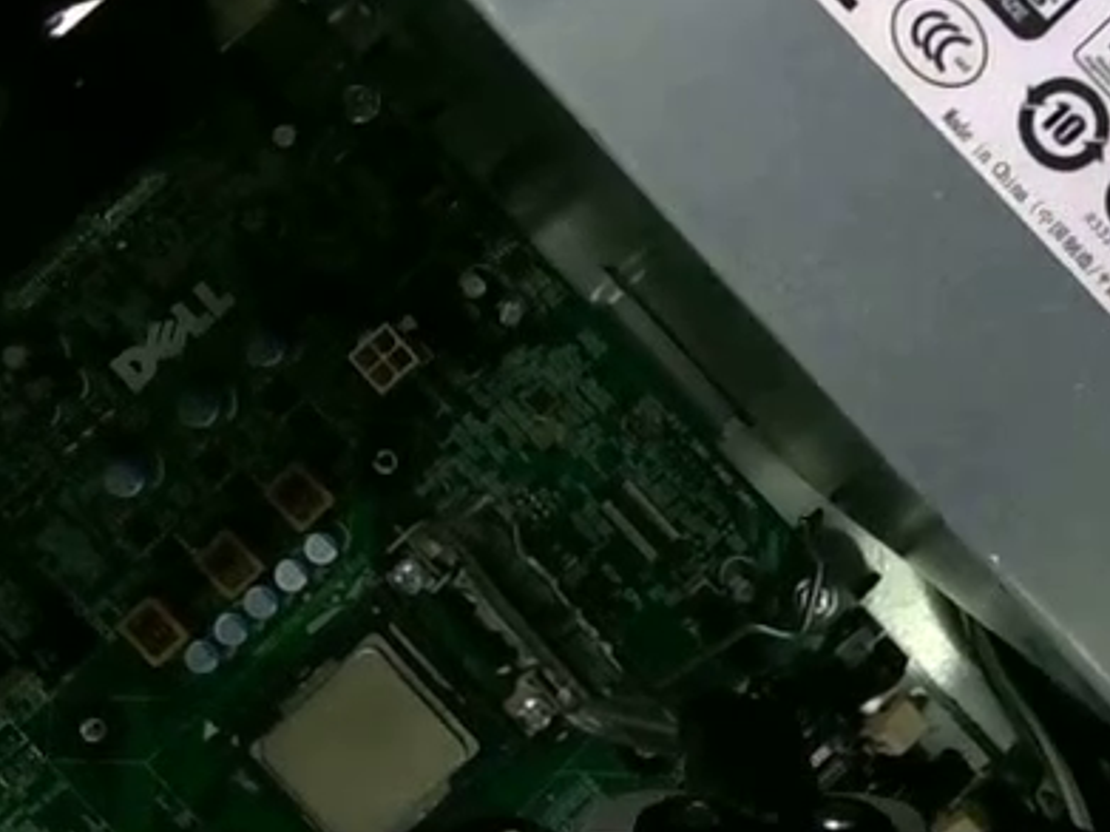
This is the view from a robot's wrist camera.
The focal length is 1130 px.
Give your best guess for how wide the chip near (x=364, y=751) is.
That'd be about 33 millimeters.
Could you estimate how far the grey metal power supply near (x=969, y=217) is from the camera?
Close to 82 millimeters.
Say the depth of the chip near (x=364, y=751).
212 millimeters.
